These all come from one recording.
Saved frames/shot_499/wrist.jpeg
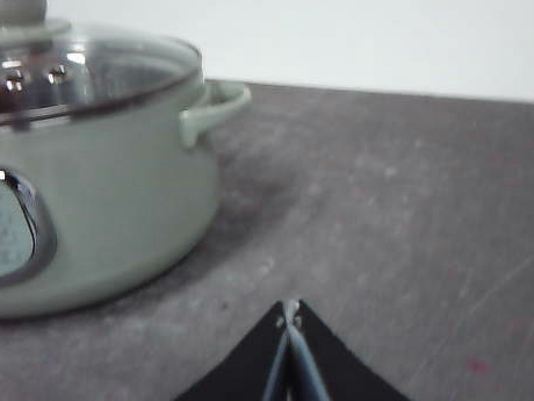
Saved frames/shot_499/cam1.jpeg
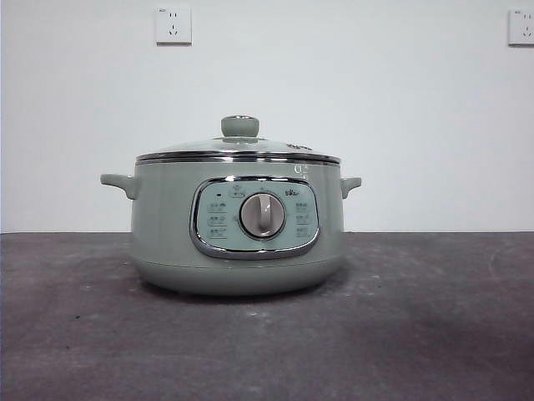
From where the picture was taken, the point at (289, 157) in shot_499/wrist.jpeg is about 0.567 meters away.
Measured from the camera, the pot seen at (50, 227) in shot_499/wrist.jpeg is 0.293 meters away.
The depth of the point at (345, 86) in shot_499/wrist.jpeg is 0.793 meters.
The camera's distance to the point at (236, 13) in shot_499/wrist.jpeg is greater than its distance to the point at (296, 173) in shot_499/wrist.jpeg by 0.270 meters.
